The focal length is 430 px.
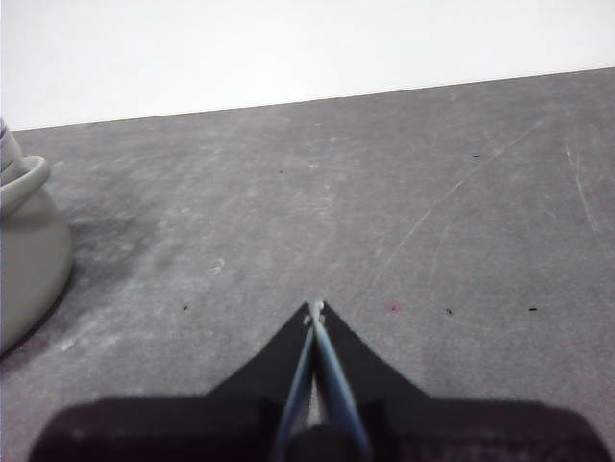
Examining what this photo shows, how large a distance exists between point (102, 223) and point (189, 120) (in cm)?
33.4

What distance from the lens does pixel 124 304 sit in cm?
35.1

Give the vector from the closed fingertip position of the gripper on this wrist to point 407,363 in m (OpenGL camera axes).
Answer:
(0.056, -0.055, -0.129)

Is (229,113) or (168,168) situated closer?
(168,168)

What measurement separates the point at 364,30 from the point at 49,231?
0.555 metres

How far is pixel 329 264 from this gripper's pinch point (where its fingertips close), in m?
0.223

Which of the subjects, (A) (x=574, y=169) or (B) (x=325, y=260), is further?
(A) (x=574, y=169)

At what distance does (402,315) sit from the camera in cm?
29.6

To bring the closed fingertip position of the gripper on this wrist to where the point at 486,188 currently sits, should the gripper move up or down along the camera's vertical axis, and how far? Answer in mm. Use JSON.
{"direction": "up", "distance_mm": 66}

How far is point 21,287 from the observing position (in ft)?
1.011

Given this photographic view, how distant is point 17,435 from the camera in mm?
259

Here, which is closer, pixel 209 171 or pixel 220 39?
pixel 209 171

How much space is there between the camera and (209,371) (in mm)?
281

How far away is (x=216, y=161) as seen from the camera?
0.583 meters

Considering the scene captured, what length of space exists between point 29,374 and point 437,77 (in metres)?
0.672

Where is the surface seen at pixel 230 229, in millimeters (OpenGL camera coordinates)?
(-84, 0, -427)

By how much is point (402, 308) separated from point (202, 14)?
63.2 cm

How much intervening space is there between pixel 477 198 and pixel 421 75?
15.13 inches

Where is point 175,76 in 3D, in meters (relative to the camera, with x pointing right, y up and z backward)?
(-0.250, 0.274, -0.777)

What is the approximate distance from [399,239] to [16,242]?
0.287 m

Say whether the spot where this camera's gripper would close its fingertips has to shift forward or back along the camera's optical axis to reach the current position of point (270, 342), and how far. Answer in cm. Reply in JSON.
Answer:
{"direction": "back", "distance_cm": 3.3}

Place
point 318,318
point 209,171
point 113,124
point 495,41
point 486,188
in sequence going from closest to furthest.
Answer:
point 318,318
point 486,188
point 209,171
point 495,41
point 113,124

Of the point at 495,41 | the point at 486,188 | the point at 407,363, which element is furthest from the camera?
the point at 495,41

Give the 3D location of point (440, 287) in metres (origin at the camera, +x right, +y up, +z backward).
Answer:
(0.090, -0.041, -0.313)

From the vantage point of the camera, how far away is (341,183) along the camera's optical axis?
0.474 meters

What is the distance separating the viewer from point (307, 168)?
20.44 inches

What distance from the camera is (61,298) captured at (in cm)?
37.0
